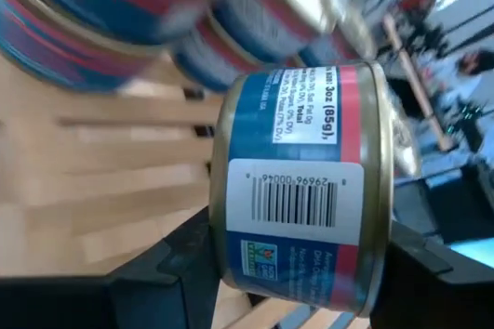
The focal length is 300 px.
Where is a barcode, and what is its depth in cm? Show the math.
Location: (294, 203)
Endpoints: (251, 199), (336, 205)
Size in pixels = √((336 − 251)² + (205 − 199)²) = 85 px
Real size ≈ 2.1 cm
Depth = focal length × real size / size in pixels = 300 × 2.1 / 85 = 7.4 cm
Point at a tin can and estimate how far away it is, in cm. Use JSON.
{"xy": [59, 56], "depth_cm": 11.8}
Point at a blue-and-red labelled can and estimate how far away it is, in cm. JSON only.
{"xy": [211, 59], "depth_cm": 18.3}
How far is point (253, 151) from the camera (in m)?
0.078
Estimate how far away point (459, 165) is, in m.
2.657
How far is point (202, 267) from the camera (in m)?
0.076
